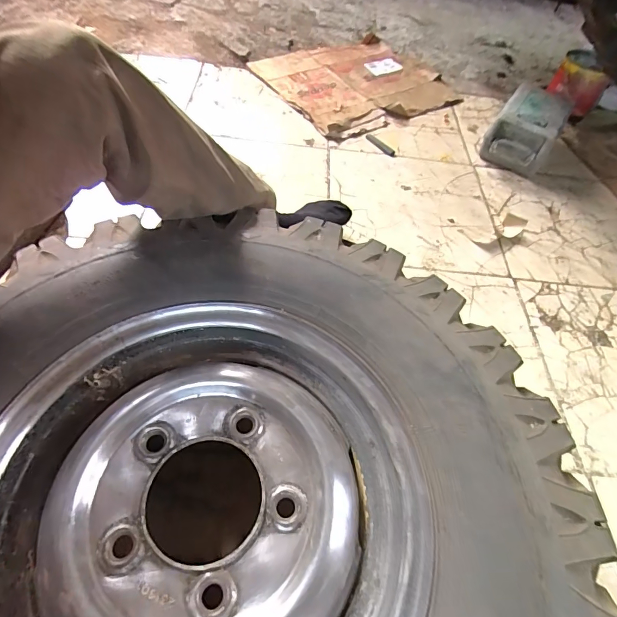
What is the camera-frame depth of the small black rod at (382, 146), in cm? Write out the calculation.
Edges: (366, 135), (395, 155)
True span parallel to the image plane ≈ 9.5 cm
Span in pixels = √((395 - 366)² + (155 - 135)²) = 35 px
Focal length ≈ 390 px
Distance = focal length · true span / span in pixels = 390 · 9.5 / 35 = 105.9 cm
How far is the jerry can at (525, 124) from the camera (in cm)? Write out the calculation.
Edges: (544, 89), (504, 168)
True span parallel to the image plane ≈ 21.2 cm
Span in pixels = √((544 - 504)² + (168 - 89)²) = 89 px
Distance = focal length · true span / span in pixels = 390 · 21.2 / 89 = 92.9 cm
